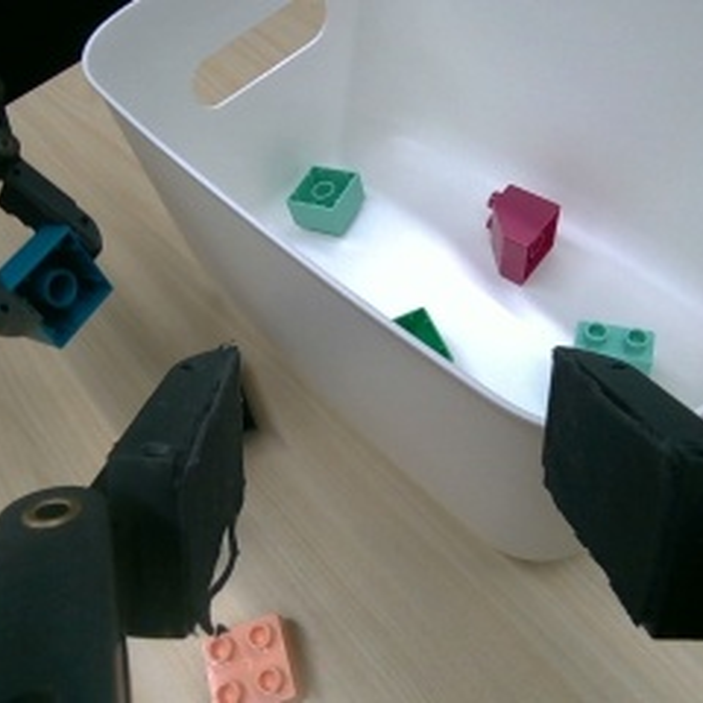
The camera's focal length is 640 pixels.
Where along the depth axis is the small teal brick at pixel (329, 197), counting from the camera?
That's 357 mm.
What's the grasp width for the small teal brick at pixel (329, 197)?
Just about 38 mm.
